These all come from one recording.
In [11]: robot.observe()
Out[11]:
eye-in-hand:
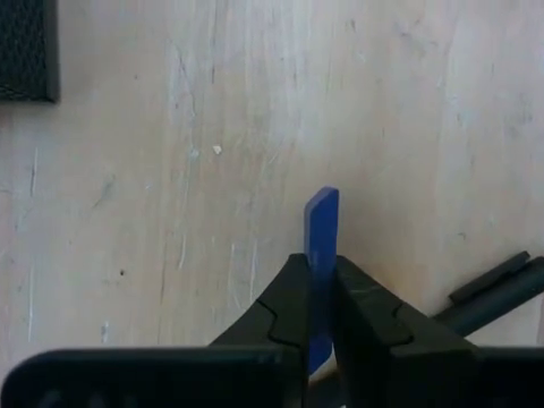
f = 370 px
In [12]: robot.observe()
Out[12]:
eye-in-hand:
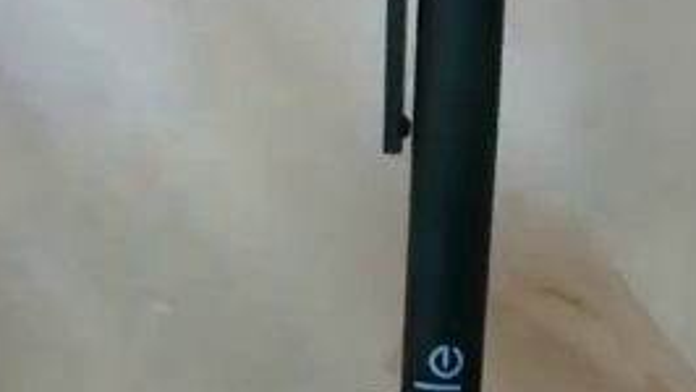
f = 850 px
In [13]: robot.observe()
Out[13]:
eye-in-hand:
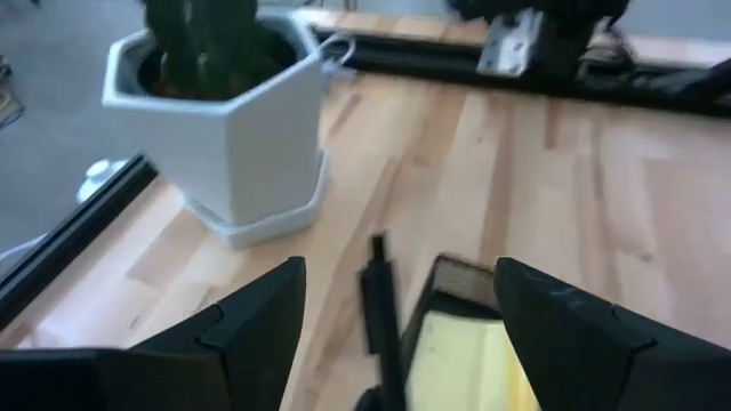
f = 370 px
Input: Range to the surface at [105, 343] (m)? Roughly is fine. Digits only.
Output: 0.25
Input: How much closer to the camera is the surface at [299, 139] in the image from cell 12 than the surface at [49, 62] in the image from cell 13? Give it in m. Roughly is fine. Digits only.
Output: 2.26
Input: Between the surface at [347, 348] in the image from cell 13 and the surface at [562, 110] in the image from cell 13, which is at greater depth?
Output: surface at [562, 110] in the image from cell 13
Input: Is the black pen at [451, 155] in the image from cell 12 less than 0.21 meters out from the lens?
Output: yes
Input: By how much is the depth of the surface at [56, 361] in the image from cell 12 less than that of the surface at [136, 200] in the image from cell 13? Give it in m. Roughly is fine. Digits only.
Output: 0.18
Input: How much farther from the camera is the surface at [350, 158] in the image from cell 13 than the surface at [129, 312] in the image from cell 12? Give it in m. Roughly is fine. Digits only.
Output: 0.21
